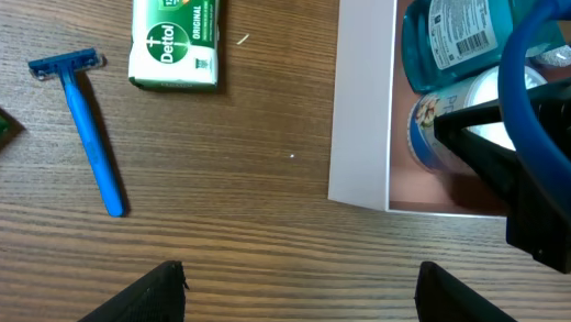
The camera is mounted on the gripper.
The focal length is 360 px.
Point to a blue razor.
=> 89,134
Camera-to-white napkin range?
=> I don't see the white napkin anywhere in the frame.
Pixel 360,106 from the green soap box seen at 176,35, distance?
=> Straight line: 13.2 centimeters.
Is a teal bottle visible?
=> Yes
